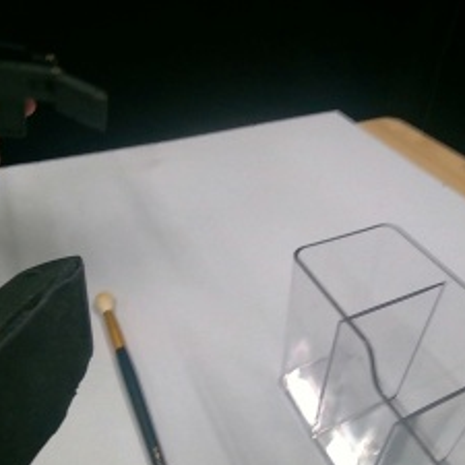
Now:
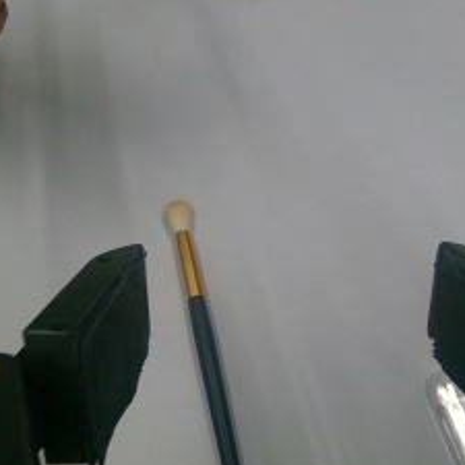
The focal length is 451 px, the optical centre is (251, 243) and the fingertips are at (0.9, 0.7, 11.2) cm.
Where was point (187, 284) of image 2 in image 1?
[113, 341]
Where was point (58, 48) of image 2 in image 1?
[15, 213]
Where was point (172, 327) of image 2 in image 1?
[103, 369]
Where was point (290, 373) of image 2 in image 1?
[190, 388]
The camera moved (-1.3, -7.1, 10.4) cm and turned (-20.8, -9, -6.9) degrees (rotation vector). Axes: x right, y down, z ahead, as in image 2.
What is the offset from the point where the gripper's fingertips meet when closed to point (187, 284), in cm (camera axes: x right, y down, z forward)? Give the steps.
Match in image 1: (113, 341)
Lens distortion: small
With the camera's turn undone = (113, 341) rotated by (20.8, 9, 6.9) degrees = (188, 162)
Disparity in y = 162 − 284 = -122 px
Pixels from centre = 162 − 243 = -81 px
Depth = (focal length × move down − pixels from centre × move ahead) / disparity = (451 × (-7.1) − (-81) × 10.4) / (-122) = (-3202.1 − (-842.4)) / (-122) = -2359.7 / (-122) = 19.3 cm
Right of the camera = (x − centre x) × depth / focal length = (187 − 251) × 19.3 / 451 = -2.7 cm
Down from the camera = (y − centre y) × depth / focal length = (284 − 243) × 19.3 / 451 = 1.8 cm
Offset = (right, down, depth) − fingertips = (-2.7, 1.8, 19.3) − (0.9, 0.7, 11.2) = (-3.6, 1.1, 8.1) cm
Between the fingers? no
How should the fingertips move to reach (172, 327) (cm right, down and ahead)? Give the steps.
Match in image 1: (103, 369)
Lens distortion: small
With the camera's turn undone = (103, 369) rotated by (20.8, 9, 6.9) degrees = (178, 187)
Disparity in y = 187 − 327 = -140 px
Pixels from centre = 187 − 243 = -56 px
Depth = (focal length × move down − pixels from centre × move ahead) / disparity = (451 × (-7.1) − (-56) × 10.4) / (-140) = (-3202.1 − (-582.4)) / (-140) = -2619.7 / (-140) = 18.7 cm
Right of the camera = (x − centre x) × depth / focal length = (172 − 251) × 18.7 / 451 = -3.3 cm
Down from the camera = (y − centre y) × depth / focal length = (327 − 243) × 18.7 / 451 = 3.5 cm
Offset = (right, down, depth) − fingertips = (-3.3, 3.5, 18.7) − (0.9, 0.7, 11.2) = (-4.2, 2.8, 7.5) cm
Between the fingers? no
